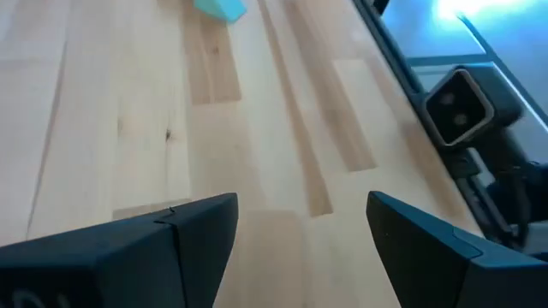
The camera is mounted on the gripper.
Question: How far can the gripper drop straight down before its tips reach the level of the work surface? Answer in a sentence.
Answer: The tips are 0.068 m up.

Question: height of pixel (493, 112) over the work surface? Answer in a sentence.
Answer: Its height is 0.054 m.

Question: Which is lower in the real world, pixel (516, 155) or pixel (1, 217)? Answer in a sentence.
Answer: It's pixel (1, 217).

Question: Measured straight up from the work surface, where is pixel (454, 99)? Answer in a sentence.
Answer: Its height is 0.039 m.

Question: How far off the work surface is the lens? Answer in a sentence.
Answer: The camera is at 0.171 m.

